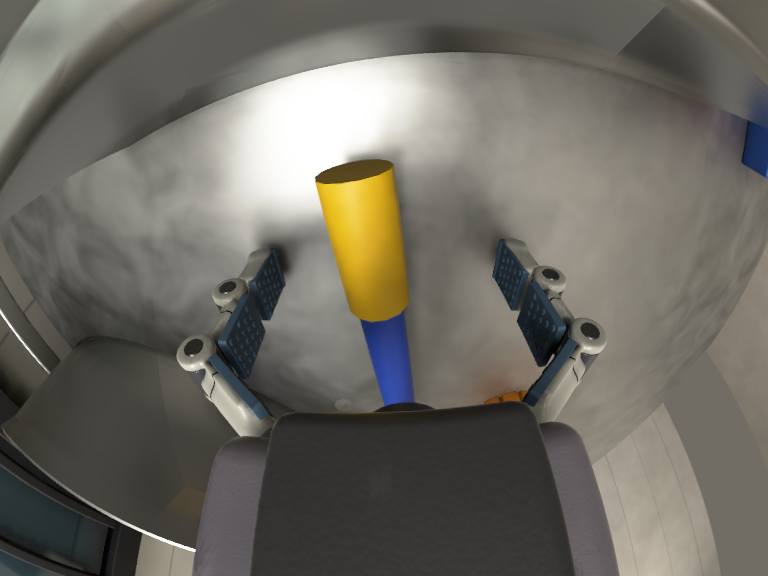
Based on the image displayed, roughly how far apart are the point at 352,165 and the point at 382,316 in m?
0.06

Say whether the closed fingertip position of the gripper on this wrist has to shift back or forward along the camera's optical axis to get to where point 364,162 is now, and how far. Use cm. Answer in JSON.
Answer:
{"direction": "back", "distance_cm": 4.5}

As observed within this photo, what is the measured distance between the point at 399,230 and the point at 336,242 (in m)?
0.02

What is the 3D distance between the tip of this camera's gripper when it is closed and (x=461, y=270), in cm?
4.0

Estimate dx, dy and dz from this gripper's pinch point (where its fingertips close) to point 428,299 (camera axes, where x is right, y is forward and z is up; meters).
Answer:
(0.023, 0.024, -0.020)

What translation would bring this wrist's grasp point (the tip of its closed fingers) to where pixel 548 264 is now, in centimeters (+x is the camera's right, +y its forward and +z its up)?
(9.1, 0.9, 0.0)

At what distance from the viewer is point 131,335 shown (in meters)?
0.18

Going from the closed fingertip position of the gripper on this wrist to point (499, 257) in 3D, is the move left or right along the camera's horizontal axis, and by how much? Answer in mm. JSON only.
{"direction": "right", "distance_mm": 54}

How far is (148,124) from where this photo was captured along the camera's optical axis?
0.07 metres

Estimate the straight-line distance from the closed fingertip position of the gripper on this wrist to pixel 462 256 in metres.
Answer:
0.04

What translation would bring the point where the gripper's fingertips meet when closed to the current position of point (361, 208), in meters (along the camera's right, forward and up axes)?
(-0.009, -0.055, 0.010)

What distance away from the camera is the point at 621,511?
1.09 metres

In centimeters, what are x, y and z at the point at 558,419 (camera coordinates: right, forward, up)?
(21.3, 29.0, -16.0)

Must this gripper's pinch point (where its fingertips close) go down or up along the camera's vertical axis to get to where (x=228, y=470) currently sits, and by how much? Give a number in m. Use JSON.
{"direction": "down", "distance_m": 0.047}

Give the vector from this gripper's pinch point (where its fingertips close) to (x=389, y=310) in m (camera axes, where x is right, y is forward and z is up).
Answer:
(0.000, -0.029, -0.022)

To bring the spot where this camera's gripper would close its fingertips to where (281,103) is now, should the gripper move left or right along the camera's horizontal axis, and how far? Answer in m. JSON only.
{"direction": "left", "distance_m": 0.043}

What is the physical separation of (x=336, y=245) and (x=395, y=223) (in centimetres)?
2.1

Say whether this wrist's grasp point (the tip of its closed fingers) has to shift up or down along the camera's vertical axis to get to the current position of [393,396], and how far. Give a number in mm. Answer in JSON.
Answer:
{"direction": "down", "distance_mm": 73}

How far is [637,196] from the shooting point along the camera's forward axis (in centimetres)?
11.9

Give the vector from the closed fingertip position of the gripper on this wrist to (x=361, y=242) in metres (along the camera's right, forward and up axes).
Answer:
(-0.009, -0.048, 0.001)
